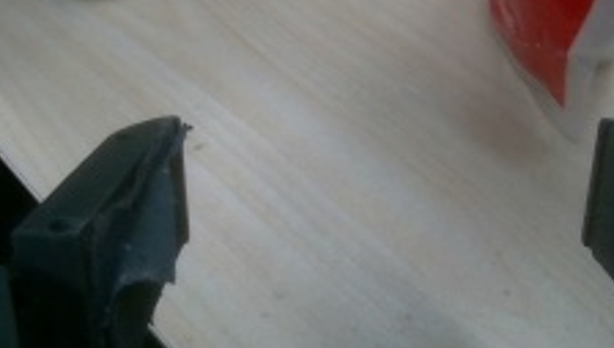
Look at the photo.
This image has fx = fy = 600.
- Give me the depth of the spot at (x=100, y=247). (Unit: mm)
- Along the camera's viewing axis, the spot at (x=100, y=247) is 67 mm out.
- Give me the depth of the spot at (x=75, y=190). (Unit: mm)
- The camera's distance to the spot at (x=75, y=190) comes out to 74 mm.
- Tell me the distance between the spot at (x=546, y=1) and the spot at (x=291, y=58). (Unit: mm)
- distance from the spot at (x=546, y=1) to the spot at (x=291, y=58) is roughly 76 mm
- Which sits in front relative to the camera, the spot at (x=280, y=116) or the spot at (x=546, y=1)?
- Comparing the spot at (x=280, y=116) with the spot at (x=546, y=1), the nearer to the camera is the spot at (x=546, y=1).
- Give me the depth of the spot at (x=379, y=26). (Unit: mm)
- The range from the camera to the spot at (x=379, y=26) is 187 mm.
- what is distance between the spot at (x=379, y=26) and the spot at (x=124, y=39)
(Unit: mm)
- The Euclidean distance from the spot at (x=379, y=26) to the spot at (x=124, y=39) measures 80 mm.
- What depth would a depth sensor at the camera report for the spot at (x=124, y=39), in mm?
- The spot at (x=124, y=39) is at a depth of 183 mm.
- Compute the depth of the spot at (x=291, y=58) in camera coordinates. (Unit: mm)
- From the viewpoint of this photo, the spot at (x=291, y=58) is 180 mm away.
